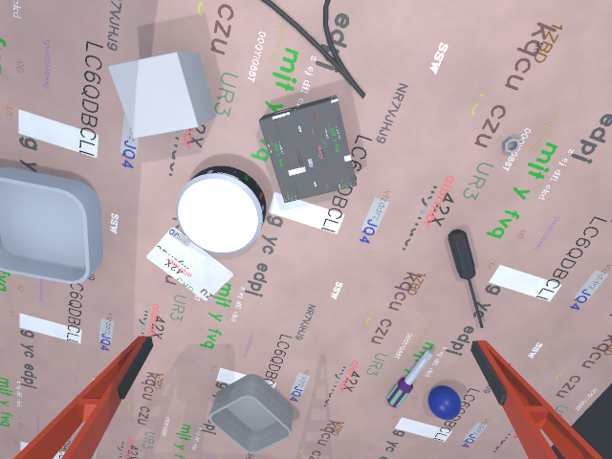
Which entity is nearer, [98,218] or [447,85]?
[447,85]

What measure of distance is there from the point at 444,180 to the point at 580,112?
13.0cm

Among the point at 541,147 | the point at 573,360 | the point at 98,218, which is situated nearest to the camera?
the point at 541,147

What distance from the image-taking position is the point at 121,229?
1.351ft

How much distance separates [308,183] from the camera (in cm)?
34.7

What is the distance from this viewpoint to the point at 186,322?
1.520ft

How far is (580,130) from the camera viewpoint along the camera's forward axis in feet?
1.141

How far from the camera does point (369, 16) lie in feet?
1.038

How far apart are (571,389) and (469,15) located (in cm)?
46.5

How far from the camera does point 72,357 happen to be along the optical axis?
1.627ft

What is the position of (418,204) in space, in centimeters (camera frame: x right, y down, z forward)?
(11.5, -2.6, 38.5)

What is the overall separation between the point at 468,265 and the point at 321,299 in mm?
164

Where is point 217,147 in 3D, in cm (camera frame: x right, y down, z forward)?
(-8.7, -8.0, 36.9)

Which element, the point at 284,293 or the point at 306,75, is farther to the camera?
the point at 284,293

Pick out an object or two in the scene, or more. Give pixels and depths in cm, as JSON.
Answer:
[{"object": "can", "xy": [221, 209], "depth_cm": 35.9}, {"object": "box", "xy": [309, 149], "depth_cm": 33.4}, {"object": "screwdriver", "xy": [464, 261], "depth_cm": 39.1}, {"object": "nut", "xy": [513, 147], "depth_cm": 35.4}, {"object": "tray", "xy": [49, 227], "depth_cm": 41.1}, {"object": "card", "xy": [189, 264], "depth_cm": 42.6}]

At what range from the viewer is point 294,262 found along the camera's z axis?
1.379 feet

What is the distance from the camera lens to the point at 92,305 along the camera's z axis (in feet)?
1.503

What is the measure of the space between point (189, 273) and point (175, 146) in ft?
0.474
